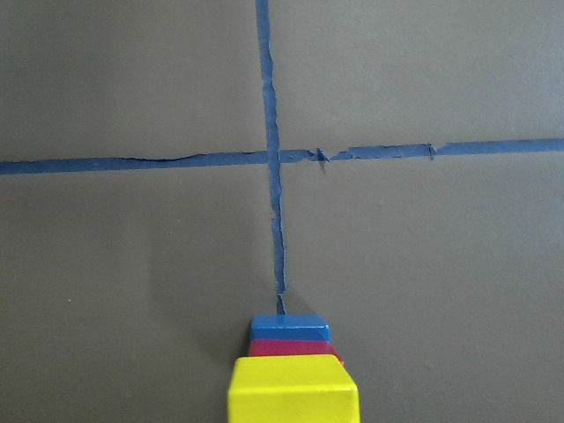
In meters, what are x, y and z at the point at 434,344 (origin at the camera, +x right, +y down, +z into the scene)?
(0.115, 0.099, 0.311)

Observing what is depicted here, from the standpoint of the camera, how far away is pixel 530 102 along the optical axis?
334 mm

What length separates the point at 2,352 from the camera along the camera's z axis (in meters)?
0.292

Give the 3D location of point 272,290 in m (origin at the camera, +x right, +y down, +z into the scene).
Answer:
(-0.007, 0.057, 0.307)

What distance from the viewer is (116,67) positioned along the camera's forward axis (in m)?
0.318

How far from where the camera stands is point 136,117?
0.314 metres

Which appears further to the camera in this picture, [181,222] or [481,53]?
[481,53]

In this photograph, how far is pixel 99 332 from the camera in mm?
297

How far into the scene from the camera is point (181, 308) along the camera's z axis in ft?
0.992

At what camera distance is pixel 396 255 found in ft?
1.035

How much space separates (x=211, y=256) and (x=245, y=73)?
5.73 inches

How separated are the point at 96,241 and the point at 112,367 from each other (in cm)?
9.1

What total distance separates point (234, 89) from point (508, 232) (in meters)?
0.243

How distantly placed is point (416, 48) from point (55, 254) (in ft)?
1.058

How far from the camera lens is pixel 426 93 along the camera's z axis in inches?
12.98

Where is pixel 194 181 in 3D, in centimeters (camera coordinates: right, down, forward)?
(-6.7, -2.5, 31.2)

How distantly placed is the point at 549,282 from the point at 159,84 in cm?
34.1

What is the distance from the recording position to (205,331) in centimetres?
30.2

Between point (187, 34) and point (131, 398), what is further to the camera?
point (187, 34)

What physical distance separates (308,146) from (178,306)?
0.156 meters
